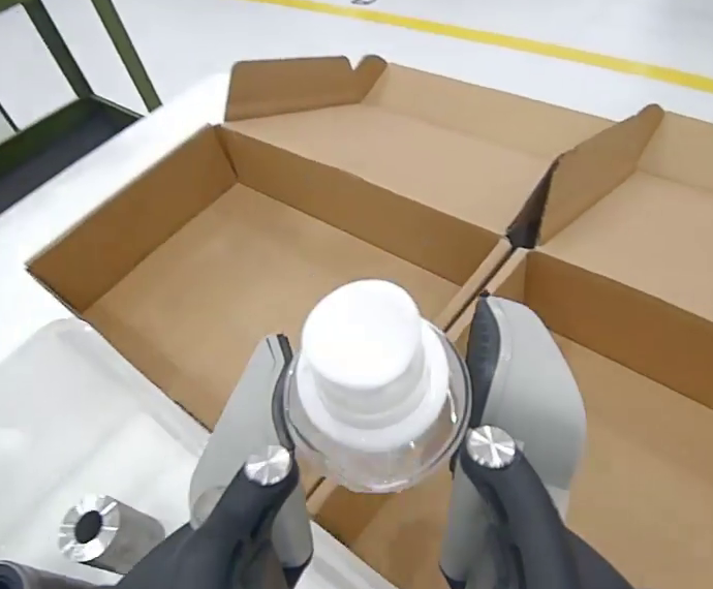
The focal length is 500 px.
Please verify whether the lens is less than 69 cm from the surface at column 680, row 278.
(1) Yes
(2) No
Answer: (1)
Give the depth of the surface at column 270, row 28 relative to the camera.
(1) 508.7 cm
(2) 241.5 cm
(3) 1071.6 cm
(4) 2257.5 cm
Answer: (2)
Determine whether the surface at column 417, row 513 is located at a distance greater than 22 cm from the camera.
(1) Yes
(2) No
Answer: (1)
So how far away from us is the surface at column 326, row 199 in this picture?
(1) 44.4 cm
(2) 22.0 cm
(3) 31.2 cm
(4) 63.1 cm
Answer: (1)
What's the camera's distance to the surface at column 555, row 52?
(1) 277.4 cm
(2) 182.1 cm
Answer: (2)
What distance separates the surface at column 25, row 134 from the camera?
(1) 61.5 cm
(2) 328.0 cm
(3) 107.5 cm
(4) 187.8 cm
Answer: (3)
